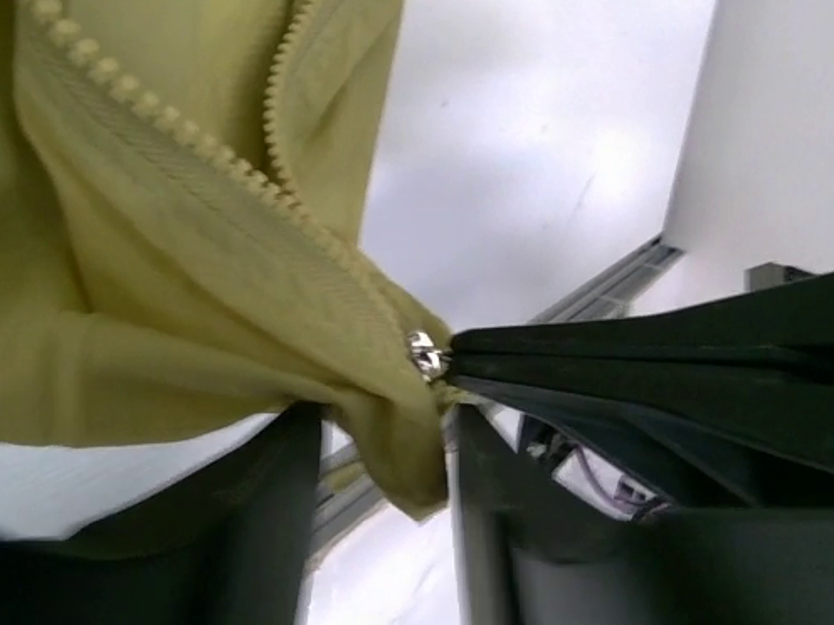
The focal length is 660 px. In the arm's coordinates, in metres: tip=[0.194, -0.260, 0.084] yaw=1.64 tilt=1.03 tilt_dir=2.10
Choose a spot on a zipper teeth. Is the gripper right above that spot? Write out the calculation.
Zipper teeth: pixel (81, 47)
Where the gripper would land: (385, 412)
Gap right in the picture: about -0.029 m
Gap up in the picture: about 0.076 m
Picture right, in the arm's axes = (cos(yaw), sin(yaw)) = (cos(1.64), sin(1.64)) = (-0.069, 0.998)
Picture up, in the arm's axes = (-sin(yaw), cos(yaw)) = (-0.998, -0.069)
Move = gap right * picture right + gap up * picture up = -0.029 * (-0.069, 0.998) + 0.076 * (-0.998, -0.069) = (-0.074, -0.034) m
Goal = tip + move = (0.194, -0.260) + (-0.074, -0.034) = (0.120, -0.294) m
Length of the move = sqrt((-0.074)^2 + (-0.034)^2) = 0.081 m
Lined up (within 0.02 m)? 0.081 >= 0.02, so no
